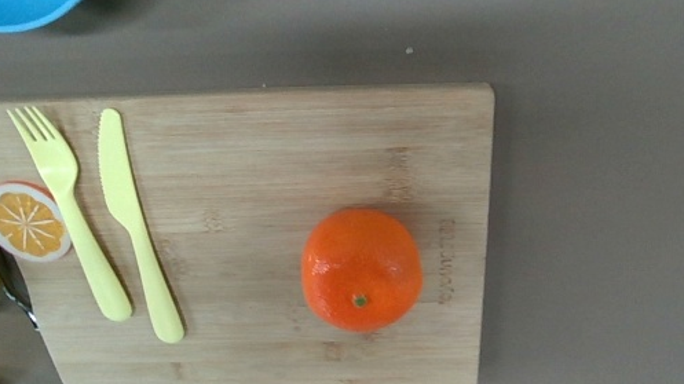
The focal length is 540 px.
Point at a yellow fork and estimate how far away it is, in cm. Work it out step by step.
Pixel: (70, 215)
Edge pixels: (28, 106), (127, 318)
Size in pixels = √((127 - 28)² + (318 - 106)²) = 234 px
Actual size ≈ 15.4 cm
Distance = focal length × actual size / size in pixels = 540 × 15.4 / 234 = 35.5 cm
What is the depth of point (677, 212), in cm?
35.6
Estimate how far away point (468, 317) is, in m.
0.381
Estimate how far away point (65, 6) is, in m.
0.252
